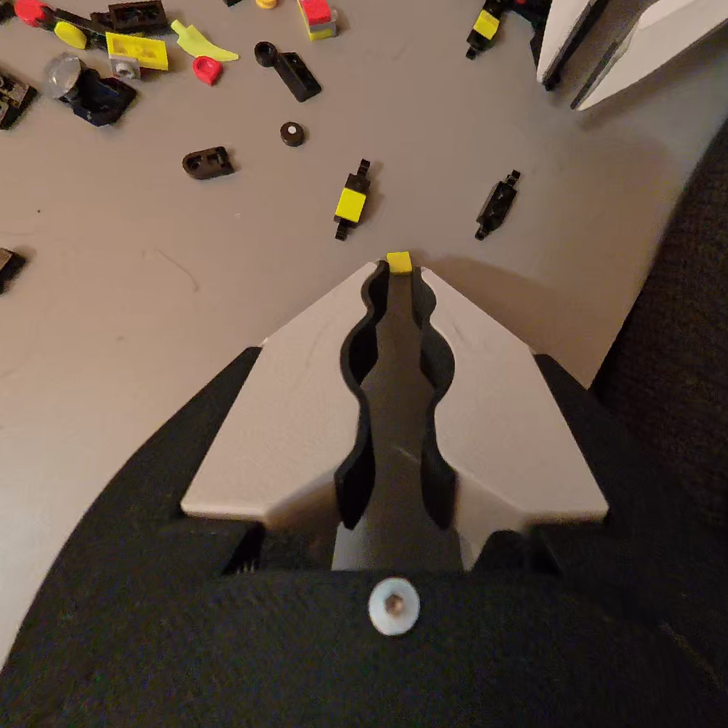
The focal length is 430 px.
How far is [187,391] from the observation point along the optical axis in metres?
0.145

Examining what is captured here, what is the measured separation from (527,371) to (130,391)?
11.9 cm

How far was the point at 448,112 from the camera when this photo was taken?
153mm

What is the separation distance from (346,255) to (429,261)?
3.1 cm

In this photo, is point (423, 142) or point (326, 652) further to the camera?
point (423, 142)

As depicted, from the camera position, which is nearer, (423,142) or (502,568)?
(502,568)

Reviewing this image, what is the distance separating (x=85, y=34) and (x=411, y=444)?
17.0 centimetres

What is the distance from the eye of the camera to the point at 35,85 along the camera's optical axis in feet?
0.447

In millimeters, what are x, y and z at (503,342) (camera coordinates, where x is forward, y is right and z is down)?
(97, 33, -6)

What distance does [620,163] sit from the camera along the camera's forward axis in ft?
0.533

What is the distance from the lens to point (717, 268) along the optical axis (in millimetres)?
148

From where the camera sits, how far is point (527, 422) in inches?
3.09

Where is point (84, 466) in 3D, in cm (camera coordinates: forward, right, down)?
(14.2, -8.2, 2.9)

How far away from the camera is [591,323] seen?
16.2 cm

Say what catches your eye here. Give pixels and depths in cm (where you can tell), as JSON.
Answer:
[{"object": "small yellow tile", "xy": [399, 262]}, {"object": "pale yellow curved blade", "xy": [200, 45], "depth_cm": 13.9}]

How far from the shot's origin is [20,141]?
5.38 inches

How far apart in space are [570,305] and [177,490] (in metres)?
0.148
